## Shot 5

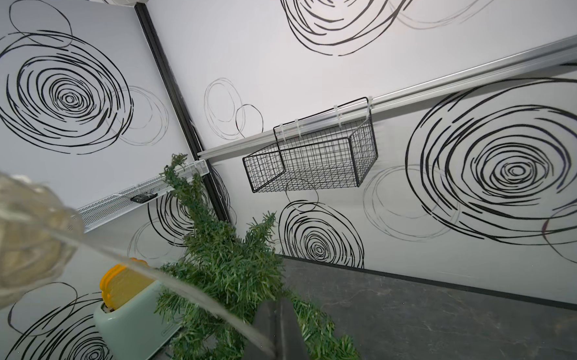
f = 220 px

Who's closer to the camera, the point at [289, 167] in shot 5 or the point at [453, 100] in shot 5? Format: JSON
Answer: {"estimate": "point at [453, 100] in shot 5"}
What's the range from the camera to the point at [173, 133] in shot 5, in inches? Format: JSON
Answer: {"estimate_in": 32.5}
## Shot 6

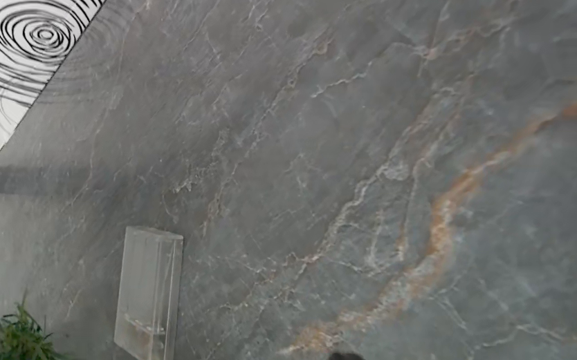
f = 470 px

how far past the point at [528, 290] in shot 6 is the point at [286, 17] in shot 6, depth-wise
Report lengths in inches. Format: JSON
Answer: {"estimate_in": 3.2}
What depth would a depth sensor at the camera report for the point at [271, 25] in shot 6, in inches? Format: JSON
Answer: {"estimate_in": 10.8}
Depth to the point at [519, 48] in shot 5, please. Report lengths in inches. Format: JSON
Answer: {"estimate_in": 14.6}
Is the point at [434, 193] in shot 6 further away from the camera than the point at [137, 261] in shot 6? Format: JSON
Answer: {"estimate": false}
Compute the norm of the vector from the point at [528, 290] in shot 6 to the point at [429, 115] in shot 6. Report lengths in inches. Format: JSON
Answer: {"estimate_in": 2.6}
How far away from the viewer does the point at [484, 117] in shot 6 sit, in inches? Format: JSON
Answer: {"estimate_in": 7.7}
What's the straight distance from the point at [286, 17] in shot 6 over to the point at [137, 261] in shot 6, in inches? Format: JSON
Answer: {"estimate_in": 7.6}
